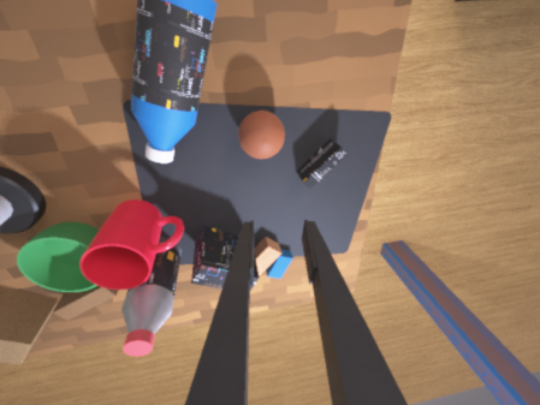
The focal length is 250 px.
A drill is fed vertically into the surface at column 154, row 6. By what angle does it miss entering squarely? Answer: About 26 degrees.
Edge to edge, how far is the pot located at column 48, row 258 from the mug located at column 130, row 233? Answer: About 1.5 centimeters.
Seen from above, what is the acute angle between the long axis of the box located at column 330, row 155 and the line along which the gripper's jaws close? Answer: About 45 degrees.
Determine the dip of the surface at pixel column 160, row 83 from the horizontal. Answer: About 5 degrees.
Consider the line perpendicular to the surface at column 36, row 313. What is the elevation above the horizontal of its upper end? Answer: About 0 degrees.
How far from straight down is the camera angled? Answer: About 34 degrees.
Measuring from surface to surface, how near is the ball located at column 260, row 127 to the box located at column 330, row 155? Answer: About 5.7 centimeters.
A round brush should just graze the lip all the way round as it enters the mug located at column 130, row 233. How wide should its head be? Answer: About 6.8 centimeters.
